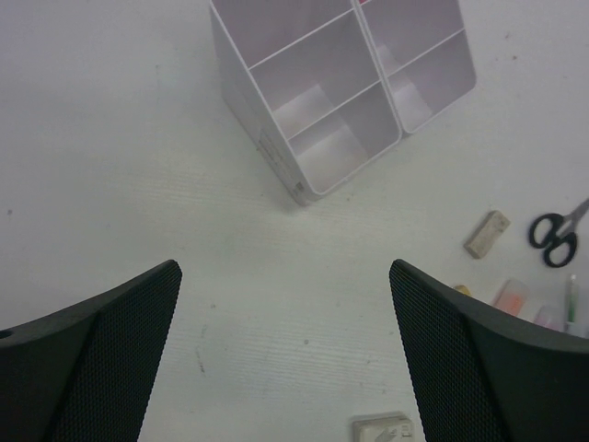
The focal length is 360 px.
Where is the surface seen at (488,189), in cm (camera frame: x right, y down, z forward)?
(20.6, -3.8, 39.2)

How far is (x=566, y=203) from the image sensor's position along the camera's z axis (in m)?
0.41

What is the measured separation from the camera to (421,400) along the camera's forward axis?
11.0 centimetres

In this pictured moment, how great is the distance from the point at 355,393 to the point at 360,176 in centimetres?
21.3

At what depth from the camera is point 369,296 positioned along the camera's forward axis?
1.164 ft

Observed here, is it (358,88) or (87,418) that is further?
(358,88)

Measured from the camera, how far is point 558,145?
414mm

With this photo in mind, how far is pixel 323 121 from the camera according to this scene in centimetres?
28.1

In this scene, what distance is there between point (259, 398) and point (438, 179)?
0.28 meters

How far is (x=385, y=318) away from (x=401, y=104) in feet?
0.73

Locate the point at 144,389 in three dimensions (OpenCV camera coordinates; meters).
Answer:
(-0.050, 0.053, 0.114)

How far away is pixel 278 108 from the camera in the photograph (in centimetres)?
35.1

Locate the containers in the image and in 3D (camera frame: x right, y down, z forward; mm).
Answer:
(340,92), at (38, -123, 336)

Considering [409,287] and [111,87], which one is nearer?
[409,287]

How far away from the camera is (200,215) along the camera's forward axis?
334 millimetres

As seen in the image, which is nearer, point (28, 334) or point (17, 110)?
point (28, 334)

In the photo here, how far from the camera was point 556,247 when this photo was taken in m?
0.40

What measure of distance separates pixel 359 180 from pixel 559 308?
265 mm
